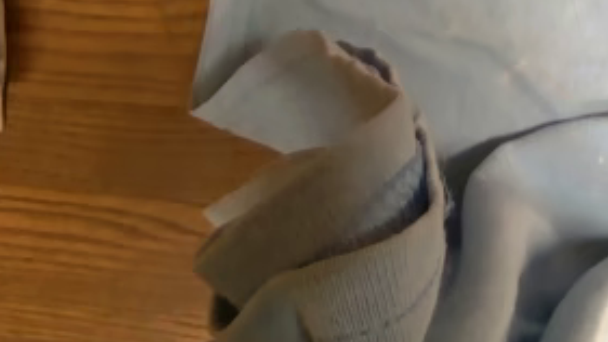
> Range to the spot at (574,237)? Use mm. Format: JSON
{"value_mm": 289}
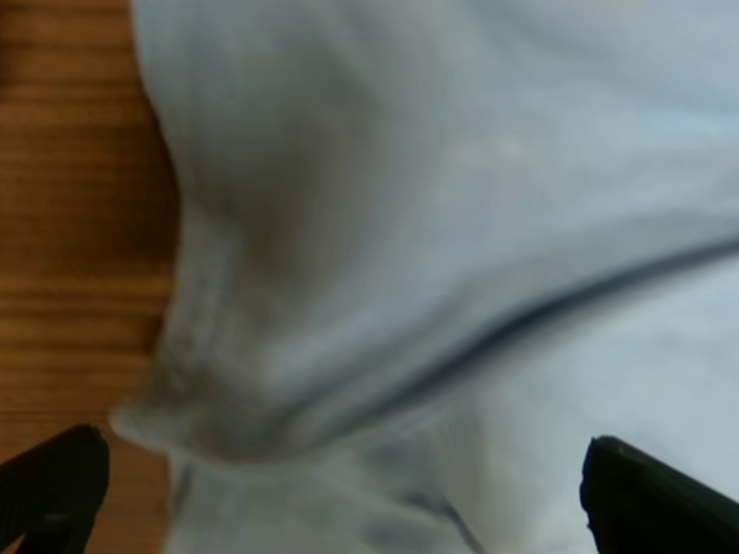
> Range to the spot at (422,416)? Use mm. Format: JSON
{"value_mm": 150}
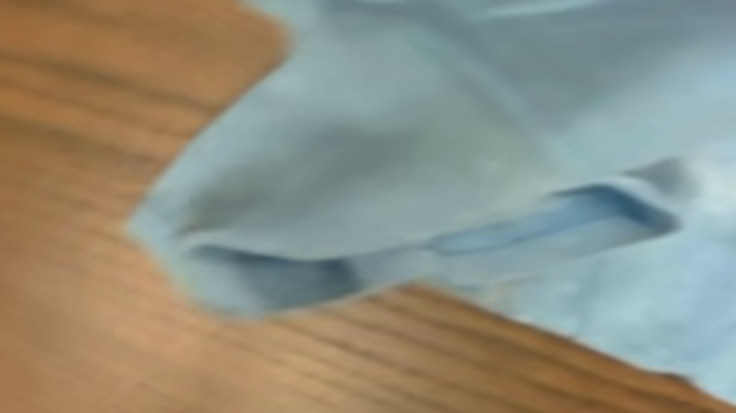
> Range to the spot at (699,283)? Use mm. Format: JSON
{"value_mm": 230}
